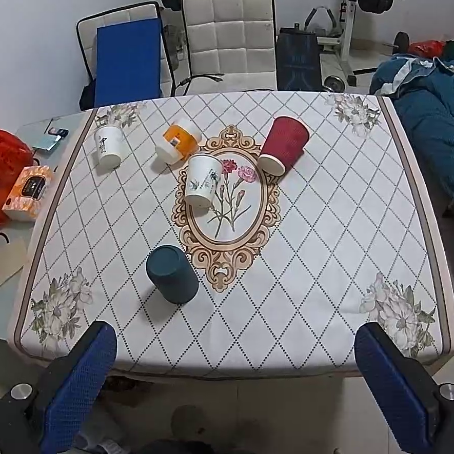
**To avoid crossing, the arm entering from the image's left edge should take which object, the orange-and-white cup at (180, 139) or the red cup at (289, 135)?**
The orange-and-white cup

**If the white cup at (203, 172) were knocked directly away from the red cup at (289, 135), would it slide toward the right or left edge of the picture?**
Left

